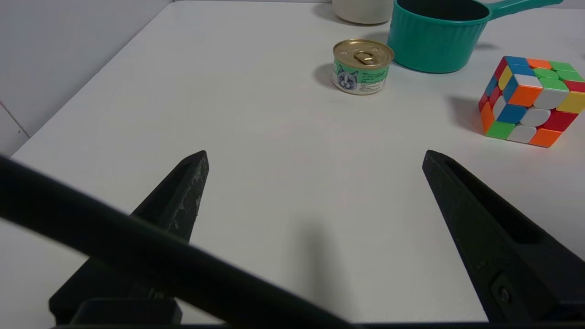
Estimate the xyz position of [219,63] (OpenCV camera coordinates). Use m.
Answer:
(-0.090, -0.127, 0.378)

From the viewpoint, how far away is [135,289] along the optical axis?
0.208 ft

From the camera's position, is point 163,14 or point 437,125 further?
point 163,14

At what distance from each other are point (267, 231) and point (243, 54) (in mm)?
279

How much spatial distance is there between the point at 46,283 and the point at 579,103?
404mm

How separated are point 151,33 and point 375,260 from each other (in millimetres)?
457

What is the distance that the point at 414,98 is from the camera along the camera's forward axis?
1.054 ft

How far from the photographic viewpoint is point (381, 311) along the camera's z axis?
0.555 ft

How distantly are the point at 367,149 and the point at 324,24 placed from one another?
11.58 inches

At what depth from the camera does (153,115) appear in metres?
0.302

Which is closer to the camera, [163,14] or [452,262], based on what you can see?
[452,262]

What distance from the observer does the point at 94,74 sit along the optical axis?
1.230 feet

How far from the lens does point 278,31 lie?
0.453 meters

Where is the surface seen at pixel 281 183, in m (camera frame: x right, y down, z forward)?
(-0.007, 0.017, 0.237)

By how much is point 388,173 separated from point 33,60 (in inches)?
14.11

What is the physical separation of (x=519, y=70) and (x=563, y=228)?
134 mm

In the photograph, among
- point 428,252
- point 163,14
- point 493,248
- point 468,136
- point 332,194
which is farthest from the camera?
point 163,14

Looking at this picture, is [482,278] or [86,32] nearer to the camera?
[482,278]

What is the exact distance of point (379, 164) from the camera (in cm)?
25.1

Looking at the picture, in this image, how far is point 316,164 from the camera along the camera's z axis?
0.826 ft

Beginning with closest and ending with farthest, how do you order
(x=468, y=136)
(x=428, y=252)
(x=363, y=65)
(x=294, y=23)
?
(x=428, y=252)
(x=468, y=136)
(x=363, y=65)
(x=294, y=23)

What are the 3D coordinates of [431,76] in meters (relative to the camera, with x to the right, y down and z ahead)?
(0.171, -0.104, 0.354)

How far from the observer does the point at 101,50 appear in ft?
1.259
